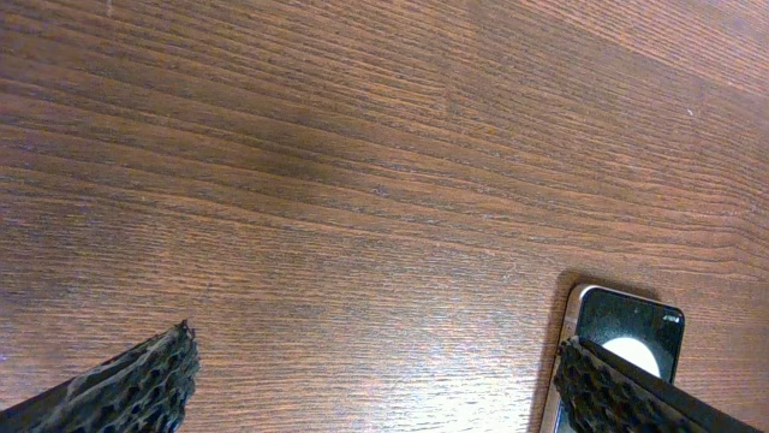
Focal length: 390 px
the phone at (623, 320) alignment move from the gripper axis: 11.1cm right; 4.9cm down
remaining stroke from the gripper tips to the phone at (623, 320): 7.0cm
